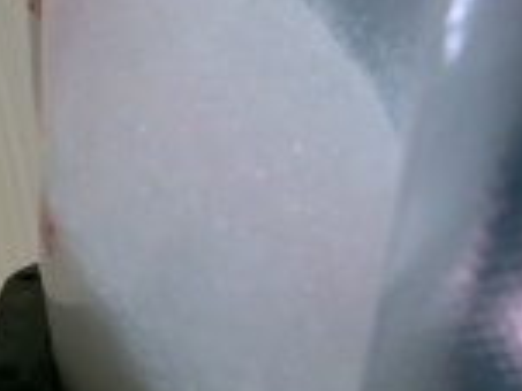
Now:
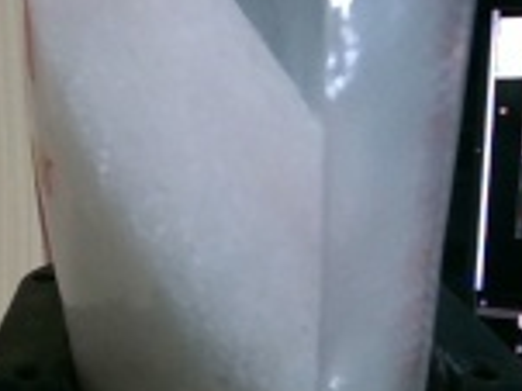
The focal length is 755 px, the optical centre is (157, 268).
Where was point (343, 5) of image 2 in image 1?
moved
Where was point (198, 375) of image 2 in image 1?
moved
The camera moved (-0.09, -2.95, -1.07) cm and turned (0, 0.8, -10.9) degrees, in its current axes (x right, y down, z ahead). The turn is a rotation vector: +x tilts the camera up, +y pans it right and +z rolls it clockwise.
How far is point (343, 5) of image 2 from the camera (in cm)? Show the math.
Same point in image 1: it moved, so can't triangulate
Depth by eye ≈ 5.9 cm
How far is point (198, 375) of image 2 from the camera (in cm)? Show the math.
Same point in image 1: it moved, so can't triangulate
Depth by eye ≈ 7.1 cm
